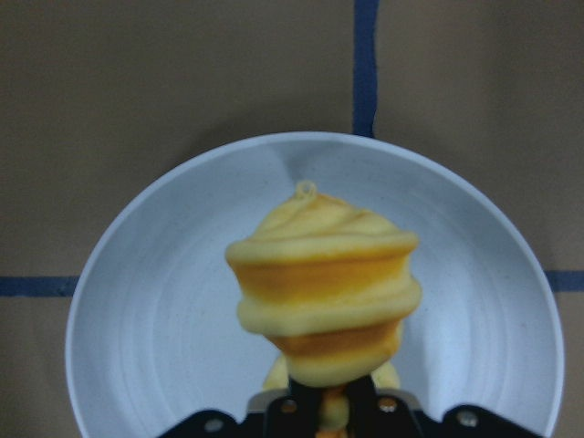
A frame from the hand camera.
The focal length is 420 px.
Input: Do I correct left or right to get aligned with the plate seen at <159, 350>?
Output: I'm going with left.
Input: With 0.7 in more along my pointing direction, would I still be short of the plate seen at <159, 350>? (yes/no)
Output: Yes
